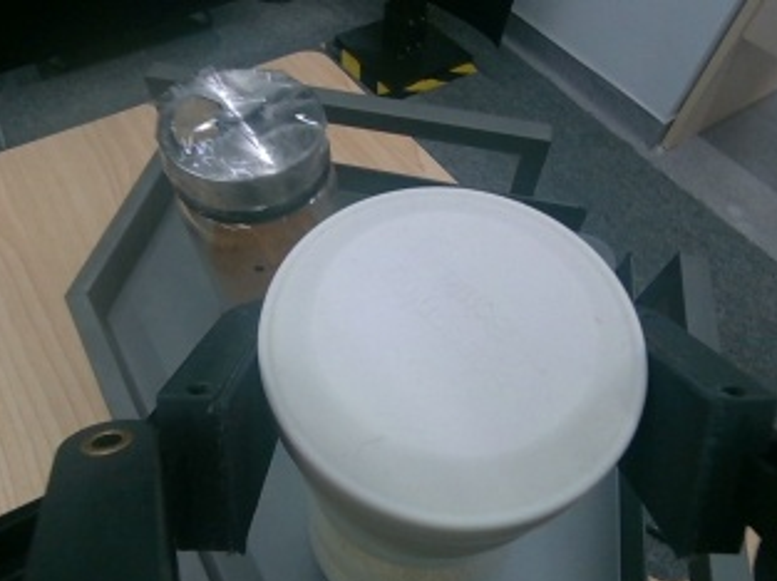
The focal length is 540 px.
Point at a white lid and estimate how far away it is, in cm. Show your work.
Location: (453, 346)
Endpoints: (261, 357), (644, 357)
Apparent size = 644 - 261 = 383 px
Real size: about 6.0 cm
Distance from the camera = focal length * real size / apparent size = 540 * 6.0 / 383 = 8.5 cm
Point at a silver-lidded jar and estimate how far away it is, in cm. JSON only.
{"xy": [242, 127], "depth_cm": 18.6}
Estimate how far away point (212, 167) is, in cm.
18.0
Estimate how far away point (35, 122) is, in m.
1.496
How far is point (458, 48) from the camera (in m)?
1.867
